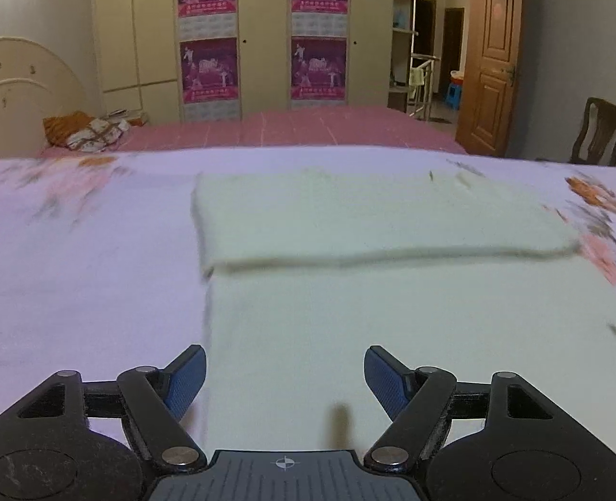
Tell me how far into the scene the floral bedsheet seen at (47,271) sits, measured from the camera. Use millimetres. 222 millimetres
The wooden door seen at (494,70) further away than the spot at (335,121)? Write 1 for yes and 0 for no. 1
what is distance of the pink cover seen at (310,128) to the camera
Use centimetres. 151.8 centimetres
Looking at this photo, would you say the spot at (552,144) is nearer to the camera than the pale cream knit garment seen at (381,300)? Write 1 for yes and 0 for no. 0
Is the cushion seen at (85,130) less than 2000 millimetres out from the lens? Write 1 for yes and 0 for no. 1
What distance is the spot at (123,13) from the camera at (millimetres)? 1789 millimetres
